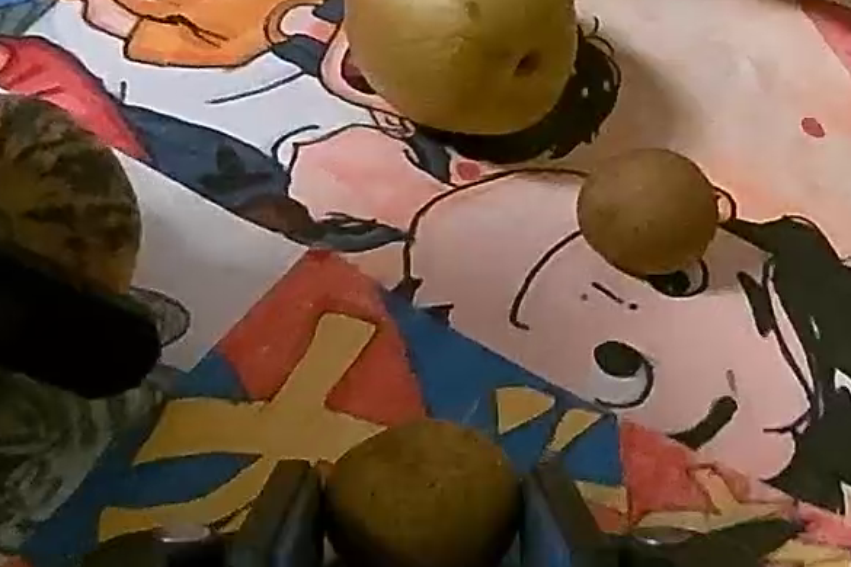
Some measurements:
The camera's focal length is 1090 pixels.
Real-world size, the big yellow-brown fruit seen at column 461, row 18 vs the small brownish-yellow round fruit seen at column 646, row 208: the larger one is the big yellow-brown fruit.
Horizontal move in the image needed to bring the big yellow-brown fruit seen at column 461, row 18 to the small brownish-yellow round fruit seen at column 646, row 208: right.
The big yellow-brown fruit seen at column 461, row 18 is the target; the vertical direction the small brownish-yellow round fruit seen at column 646, row 208 needs to travel in the image is up.
